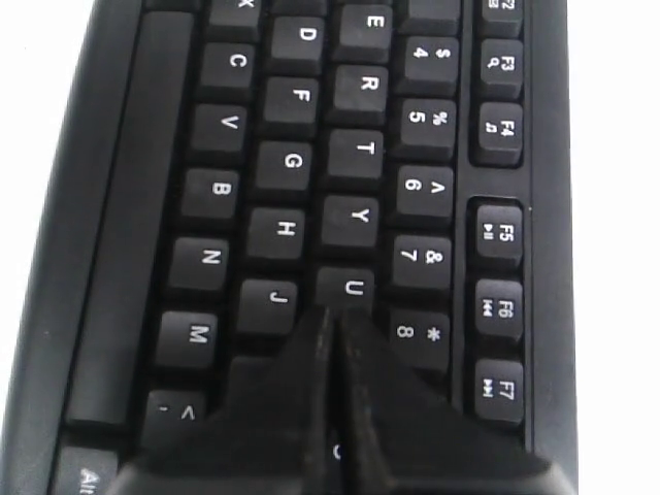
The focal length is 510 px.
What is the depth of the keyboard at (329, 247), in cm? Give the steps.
Physical size ≈ 14.2 cm
Edge pixels: (38, 247), (570, 247)
Size in the image = 570 − 38 = 532 px
Depth = focal length × physical size ÷ size in the image = 510 × 14.2 ÷ 532 = 13.6 cm
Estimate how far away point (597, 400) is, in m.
0.139
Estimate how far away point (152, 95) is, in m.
0.145
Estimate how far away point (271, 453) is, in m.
0.057
